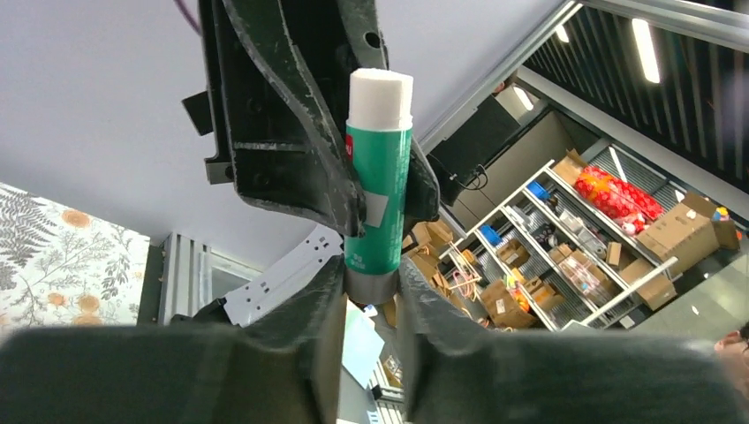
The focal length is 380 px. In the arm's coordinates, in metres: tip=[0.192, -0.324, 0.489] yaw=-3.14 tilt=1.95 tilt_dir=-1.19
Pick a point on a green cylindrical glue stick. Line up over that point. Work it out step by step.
Green cylindrical glue stick: at (377, 194)
Going straight down, the gripper lands: below the image
Gap right in the image ≈ -0.022 m
Gap up in the image ≈ -0.025 m, ignoring height (the point only appears above the landing spot because of the viewpoint)
Image right, in the arm's axes = (cos(yaw), sin(yaw)) = (cos(-3.14), sin(-3.14)) = (-1.000, -0.002)
Image up, in the arm's axes = (-sin(yaw), cos(yaw)) = (0.002, -1.000)
Move = gap right * image right + gap up * image up = -0.022 * (-1.000, -0.002) + (-0.025) * (0.002, -1.000) = (0.022, 0.025) m
New position = tip + move = (0.192, -0.324) + (0.022, 0.025) = (0.214, -0.299) m
Length of the move = sqrt(0.022^2 + 0.025^2) = 0.033 m
Lined up before moving (within 0.02 m)? 0.033 >= 0.02, so no
